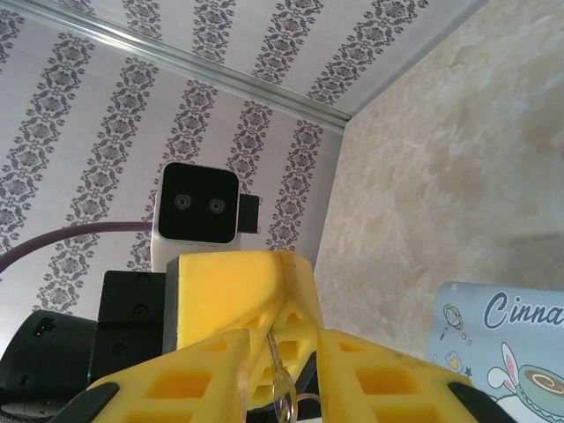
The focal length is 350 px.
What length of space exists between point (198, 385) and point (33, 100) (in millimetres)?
823

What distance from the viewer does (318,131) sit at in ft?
2.788

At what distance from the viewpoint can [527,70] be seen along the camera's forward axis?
337 millimetres

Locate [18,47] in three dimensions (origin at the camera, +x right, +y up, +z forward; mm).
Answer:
(-530, 338, 691)

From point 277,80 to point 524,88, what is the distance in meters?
0.541

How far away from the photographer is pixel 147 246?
70.9cm

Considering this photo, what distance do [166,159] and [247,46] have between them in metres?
0.287

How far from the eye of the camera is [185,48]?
743 mm

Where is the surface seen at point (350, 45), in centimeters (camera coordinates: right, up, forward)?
(12.2, 30.6, 62.0)

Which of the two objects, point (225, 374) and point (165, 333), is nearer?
point (225, 374)

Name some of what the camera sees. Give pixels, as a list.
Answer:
- cables (53,241)

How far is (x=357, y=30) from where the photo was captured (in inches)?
22.83

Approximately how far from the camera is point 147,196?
722mm

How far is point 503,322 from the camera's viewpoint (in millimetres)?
203

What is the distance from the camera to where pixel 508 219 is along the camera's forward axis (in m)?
0.310

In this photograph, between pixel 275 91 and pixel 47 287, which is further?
pixel 275 91

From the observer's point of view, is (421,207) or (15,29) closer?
(421,207)

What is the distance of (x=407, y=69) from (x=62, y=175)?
681mm
